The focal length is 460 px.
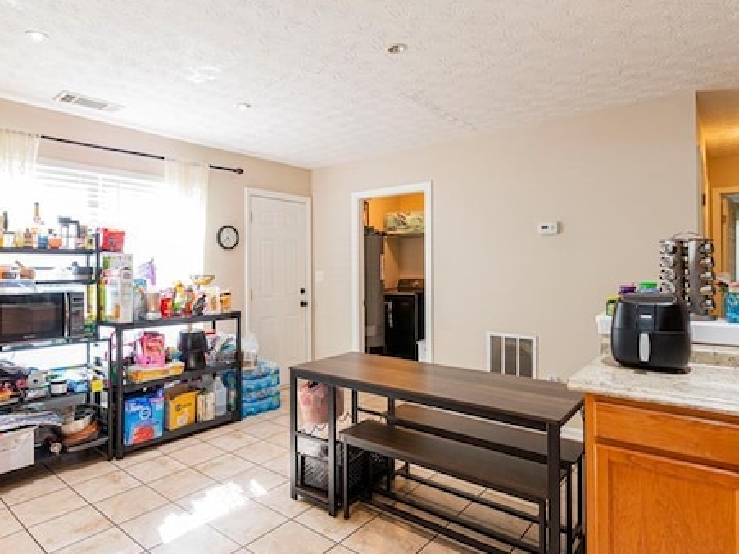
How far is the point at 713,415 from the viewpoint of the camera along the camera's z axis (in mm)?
1507

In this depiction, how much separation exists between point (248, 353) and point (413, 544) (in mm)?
2343

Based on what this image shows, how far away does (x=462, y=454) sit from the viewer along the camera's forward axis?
223 cm

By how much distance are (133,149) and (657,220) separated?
13.1 feet

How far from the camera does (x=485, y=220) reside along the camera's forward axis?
13.7 feet

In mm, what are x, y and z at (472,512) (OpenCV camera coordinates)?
(527, 1237, 2549)

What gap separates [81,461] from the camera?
9.77ft

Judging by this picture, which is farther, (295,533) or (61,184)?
(61,184)

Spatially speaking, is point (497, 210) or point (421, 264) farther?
point (421, 264)

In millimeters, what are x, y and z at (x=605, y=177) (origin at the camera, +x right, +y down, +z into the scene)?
(1734, -748, 3622)

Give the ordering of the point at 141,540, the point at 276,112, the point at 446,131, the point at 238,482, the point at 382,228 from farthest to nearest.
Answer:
the point at 382,228
the point at 446,131
the point at 276,112
the point at 238,482
the point at 141,540

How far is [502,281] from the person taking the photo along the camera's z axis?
413 cm

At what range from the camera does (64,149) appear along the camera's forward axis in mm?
3129

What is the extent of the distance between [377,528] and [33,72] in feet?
10.5

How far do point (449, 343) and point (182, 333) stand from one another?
94.4 inches

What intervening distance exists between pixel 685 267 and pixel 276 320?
12.0 ft

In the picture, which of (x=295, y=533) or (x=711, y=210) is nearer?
(x=295, y=533)

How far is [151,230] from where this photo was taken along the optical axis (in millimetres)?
3728

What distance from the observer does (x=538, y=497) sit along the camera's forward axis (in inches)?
74.3

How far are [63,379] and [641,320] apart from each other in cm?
323

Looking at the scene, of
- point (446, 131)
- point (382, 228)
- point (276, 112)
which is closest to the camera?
point (276, 112)

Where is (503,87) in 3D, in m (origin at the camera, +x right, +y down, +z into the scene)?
(0.85, -1.23, 3.05)

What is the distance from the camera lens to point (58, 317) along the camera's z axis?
2792 millimetres
